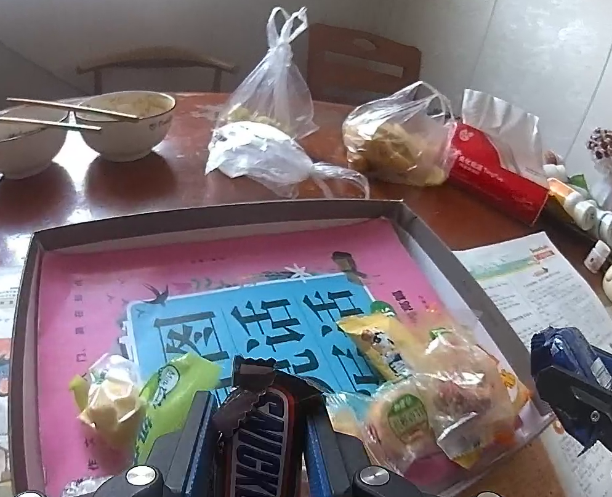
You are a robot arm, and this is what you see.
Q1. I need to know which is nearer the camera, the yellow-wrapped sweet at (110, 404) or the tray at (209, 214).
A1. The yellow-wrapped sweet

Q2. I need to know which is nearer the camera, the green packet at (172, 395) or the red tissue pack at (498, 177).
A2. The green packet

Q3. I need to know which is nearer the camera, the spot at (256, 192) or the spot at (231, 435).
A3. The spot at (231, 435)

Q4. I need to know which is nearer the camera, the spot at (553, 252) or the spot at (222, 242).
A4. The spot at (222, 242)

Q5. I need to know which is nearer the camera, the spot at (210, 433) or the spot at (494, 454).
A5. The spot at (210, 433)

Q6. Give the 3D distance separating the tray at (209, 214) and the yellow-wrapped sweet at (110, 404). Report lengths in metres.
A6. Approximately 0.162 metres

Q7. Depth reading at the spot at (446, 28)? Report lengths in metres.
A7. Approximately 1.049 metres

